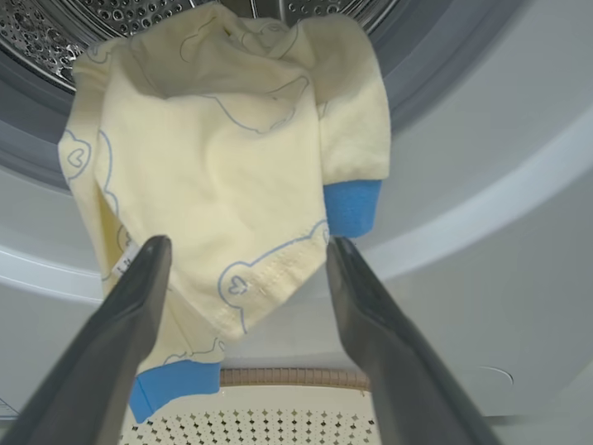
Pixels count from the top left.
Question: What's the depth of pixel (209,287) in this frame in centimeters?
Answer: 15.6 centimetres

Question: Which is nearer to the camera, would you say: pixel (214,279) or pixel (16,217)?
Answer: pixel (214,279)

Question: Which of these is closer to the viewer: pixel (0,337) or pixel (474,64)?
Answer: pixel (474,64)

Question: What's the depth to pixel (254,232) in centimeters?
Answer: 16.3 centimetres

